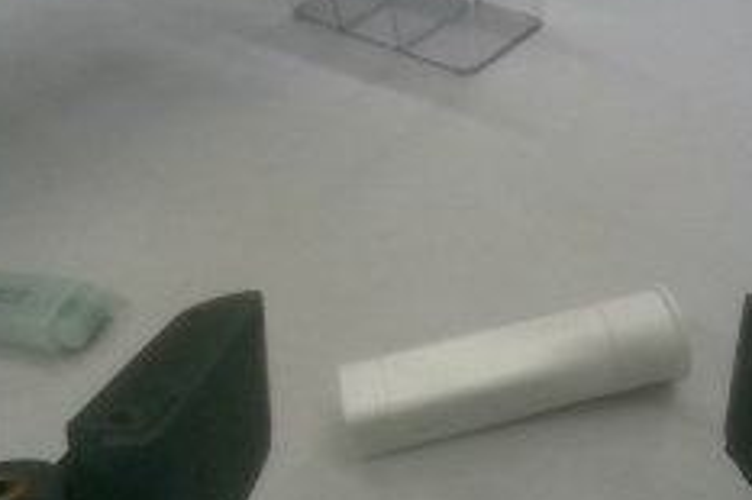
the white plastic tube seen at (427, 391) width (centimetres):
2.3
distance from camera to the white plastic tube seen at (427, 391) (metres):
0.176
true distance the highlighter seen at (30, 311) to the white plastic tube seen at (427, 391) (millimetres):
137
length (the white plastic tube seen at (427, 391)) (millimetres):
87
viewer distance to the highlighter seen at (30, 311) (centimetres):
22.3
